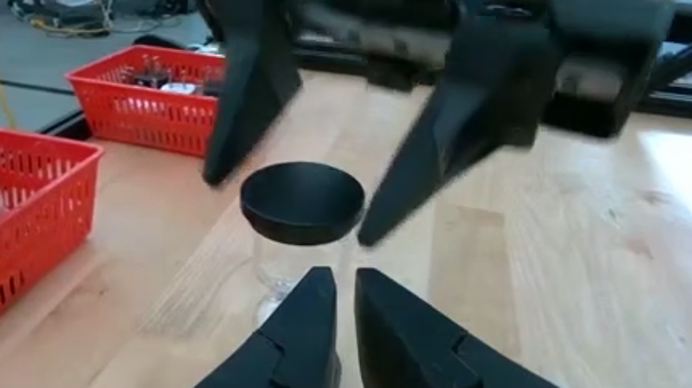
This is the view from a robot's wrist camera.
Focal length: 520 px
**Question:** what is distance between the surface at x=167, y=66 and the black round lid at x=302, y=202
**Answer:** The distance is about 35.8 cm.

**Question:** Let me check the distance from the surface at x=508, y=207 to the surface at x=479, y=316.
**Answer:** Straight line: 13.1 cm.

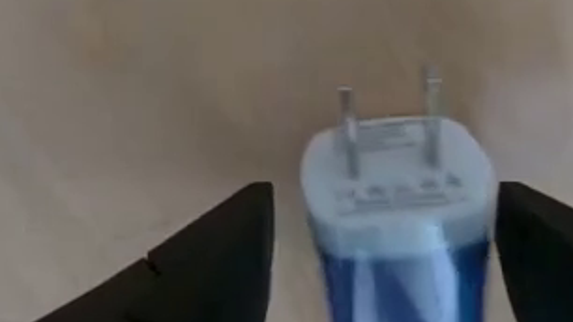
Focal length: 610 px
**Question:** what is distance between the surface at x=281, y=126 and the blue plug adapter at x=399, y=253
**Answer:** The distance is about 3.6 cm.

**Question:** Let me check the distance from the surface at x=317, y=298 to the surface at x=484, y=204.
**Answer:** Straight line: 5.5 cm.

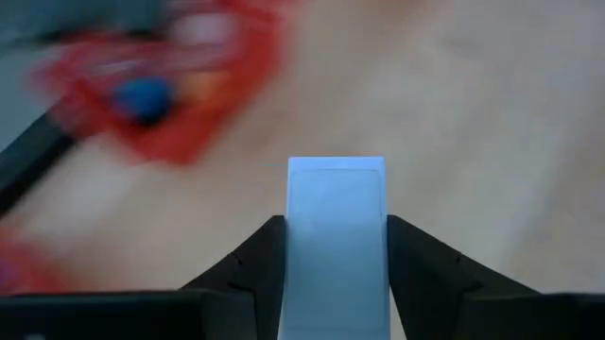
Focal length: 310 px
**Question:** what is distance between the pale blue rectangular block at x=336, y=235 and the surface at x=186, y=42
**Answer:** The distance is about 20.7 cm.

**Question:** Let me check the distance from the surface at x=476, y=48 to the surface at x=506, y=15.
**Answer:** Straight line: 4.1 cm.

